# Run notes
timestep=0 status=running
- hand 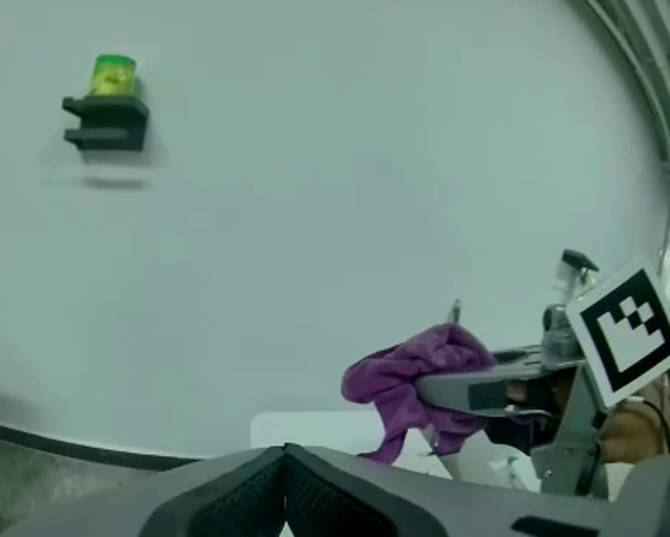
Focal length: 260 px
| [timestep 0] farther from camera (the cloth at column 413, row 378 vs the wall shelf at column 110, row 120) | the wall shelf |
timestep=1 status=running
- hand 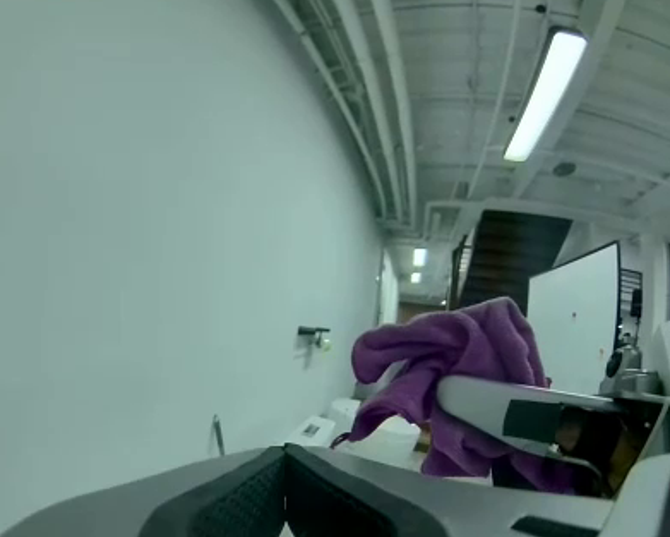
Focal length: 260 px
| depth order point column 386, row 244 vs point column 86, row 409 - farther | point column 386, row 244 |
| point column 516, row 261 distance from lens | 382 cm |
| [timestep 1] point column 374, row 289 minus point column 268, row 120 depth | 291 cm |
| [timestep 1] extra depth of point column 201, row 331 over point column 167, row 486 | 64 cm |
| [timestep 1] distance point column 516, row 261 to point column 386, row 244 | 209 cm |
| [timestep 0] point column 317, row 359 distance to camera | 74 cm |
